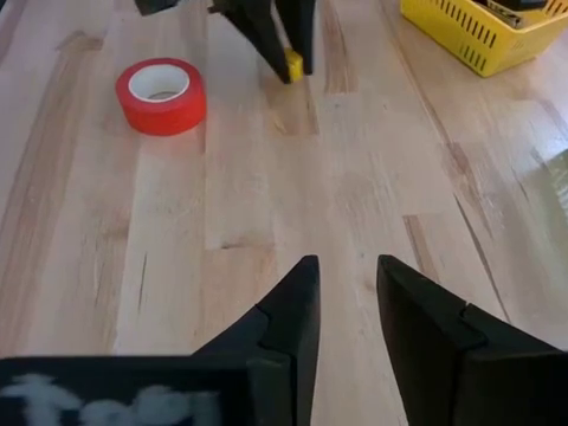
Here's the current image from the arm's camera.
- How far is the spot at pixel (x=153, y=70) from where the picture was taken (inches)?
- 11.8 in
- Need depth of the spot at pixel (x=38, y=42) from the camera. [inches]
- 13.9 in
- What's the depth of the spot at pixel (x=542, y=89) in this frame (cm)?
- 33.7 cm
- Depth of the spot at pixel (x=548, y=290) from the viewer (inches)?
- 9.0 in
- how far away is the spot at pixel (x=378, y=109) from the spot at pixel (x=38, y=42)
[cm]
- 29.9 cm
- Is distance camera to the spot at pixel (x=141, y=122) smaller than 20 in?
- Yes
